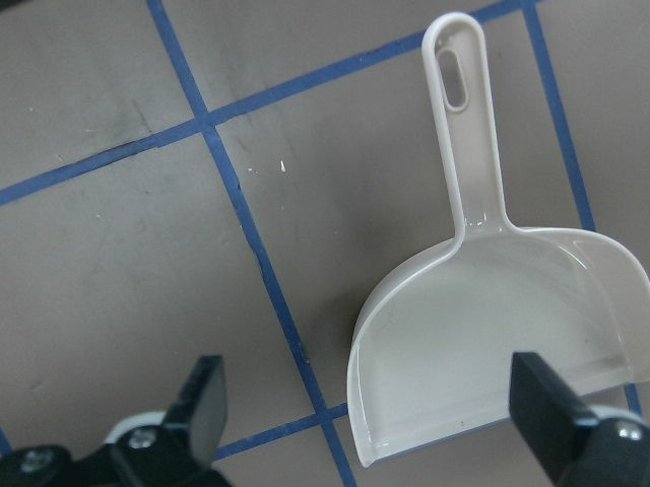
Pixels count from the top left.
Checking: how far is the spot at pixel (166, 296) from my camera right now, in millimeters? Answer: 349 millimeters
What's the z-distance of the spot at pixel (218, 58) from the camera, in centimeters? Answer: 32.4 centimeters
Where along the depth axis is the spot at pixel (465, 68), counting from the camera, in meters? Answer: 0.257 meters
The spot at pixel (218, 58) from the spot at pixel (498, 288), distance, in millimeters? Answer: 260 millimeters
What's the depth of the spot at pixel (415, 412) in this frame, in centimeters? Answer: 36.7 centimeters
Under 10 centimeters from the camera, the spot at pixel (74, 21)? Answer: no
